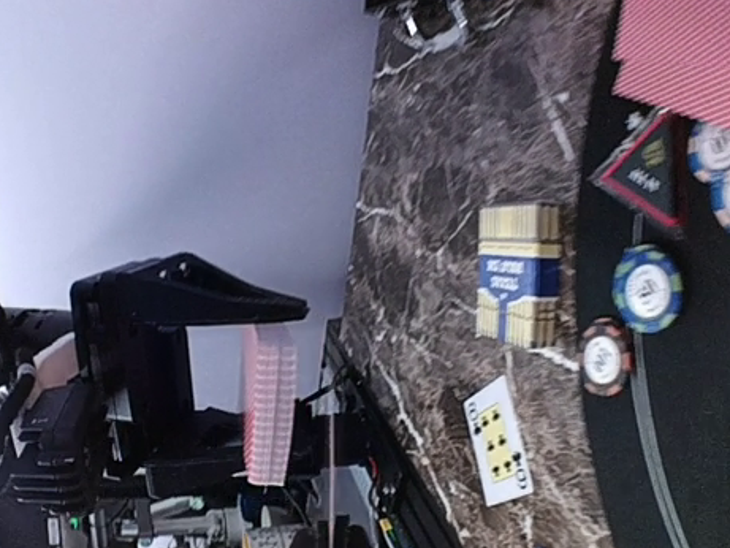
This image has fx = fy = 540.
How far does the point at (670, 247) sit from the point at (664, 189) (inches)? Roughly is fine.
1in
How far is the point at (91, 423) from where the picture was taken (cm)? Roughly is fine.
Maybe 17cm.
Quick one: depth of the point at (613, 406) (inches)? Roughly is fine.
11in.
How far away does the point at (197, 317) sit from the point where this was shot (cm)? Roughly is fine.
That's 22cm.
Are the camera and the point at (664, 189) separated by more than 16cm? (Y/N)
Y
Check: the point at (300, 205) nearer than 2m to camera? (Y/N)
Y
